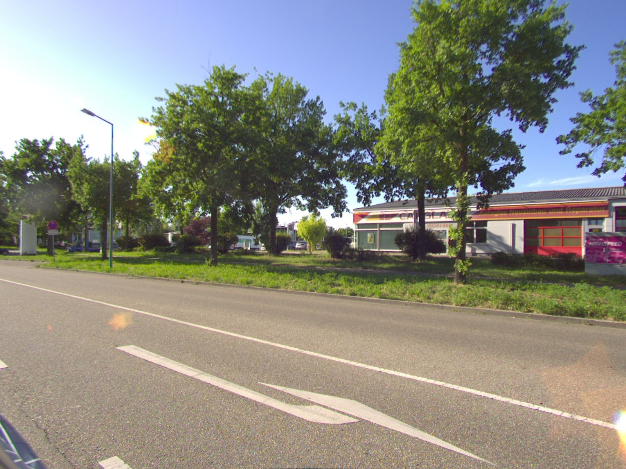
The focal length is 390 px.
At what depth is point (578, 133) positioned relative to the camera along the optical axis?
55.9 feet

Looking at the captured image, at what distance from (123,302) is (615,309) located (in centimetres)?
1167

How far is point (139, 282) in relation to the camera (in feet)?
55.9

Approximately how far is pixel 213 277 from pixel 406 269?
9533mm

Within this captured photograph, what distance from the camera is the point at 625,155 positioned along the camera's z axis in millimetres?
14242

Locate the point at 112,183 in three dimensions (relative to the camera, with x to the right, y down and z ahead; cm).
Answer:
(-1366, -336, 2642)

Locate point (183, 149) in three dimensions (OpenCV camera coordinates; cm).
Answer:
(-562, -360, 1692)

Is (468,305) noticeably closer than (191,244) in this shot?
Yes

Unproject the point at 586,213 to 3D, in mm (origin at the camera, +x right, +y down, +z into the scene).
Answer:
(18139, -1326, 25991)

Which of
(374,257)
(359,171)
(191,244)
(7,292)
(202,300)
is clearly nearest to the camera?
(202,300)

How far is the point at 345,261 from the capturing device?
2546 centimetres

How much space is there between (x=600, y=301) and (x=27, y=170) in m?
38.6

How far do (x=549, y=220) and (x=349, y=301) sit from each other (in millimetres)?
22633

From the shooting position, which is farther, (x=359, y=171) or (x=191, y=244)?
(x=191, y=244)

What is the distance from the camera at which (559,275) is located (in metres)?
15.4

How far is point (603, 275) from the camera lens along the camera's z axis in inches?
595

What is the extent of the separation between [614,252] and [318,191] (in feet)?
59.5

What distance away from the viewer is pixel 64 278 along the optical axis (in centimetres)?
1885

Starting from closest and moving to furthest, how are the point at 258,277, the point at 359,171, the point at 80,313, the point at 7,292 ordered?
1. the point at 80,313
2. the point at 7,292
3. the point at 258,277
4. the point at 359,171

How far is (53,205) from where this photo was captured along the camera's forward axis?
32558 millimetres

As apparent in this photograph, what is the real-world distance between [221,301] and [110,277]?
11.8 metres

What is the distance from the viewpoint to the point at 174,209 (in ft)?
71.6
